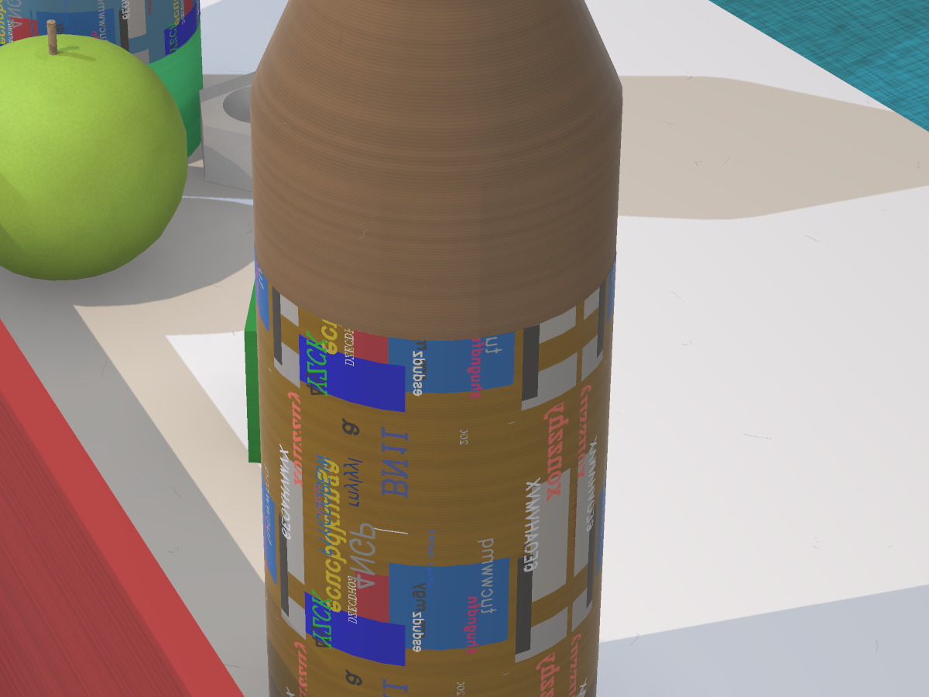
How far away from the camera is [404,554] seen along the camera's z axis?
0.641 metres

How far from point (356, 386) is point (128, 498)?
210 millimetres

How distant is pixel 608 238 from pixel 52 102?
0.284m

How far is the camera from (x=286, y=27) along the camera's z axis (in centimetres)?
60.7

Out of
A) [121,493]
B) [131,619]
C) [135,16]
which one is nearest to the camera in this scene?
[131,619]

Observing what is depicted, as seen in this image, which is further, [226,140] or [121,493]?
[226,140]

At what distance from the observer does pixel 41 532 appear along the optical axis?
2.113 feet

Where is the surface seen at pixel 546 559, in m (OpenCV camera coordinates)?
(0.017, 0.045, 0.652)

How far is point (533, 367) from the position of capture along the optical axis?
24.45 inches

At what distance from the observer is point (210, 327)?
2.908 feet

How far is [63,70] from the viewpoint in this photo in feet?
2.865

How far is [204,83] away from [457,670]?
1.291ft

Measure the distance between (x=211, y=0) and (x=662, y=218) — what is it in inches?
8.12

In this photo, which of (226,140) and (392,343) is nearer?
(392,343)

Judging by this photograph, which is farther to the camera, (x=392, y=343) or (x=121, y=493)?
(x=121, y=493)

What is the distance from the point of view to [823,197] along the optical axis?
0.952 m

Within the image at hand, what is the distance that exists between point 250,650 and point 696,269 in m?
0.219

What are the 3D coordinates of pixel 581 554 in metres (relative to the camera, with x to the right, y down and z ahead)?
(0.025, 0.045, 0.662)

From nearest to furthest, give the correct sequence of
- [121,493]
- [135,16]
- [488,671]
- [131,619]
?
1. [131,619]
2. [488,671]
3. [121,493]
4. [135,16]

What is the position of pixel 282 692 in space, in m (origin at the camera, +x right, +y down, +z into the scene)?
(-0.041, 0.077, 0.687)

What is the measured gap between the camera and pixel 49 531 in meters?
0.637

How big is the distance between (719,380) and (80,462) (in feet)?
0.934

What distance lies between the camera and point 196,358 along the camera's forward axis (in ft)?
2.865
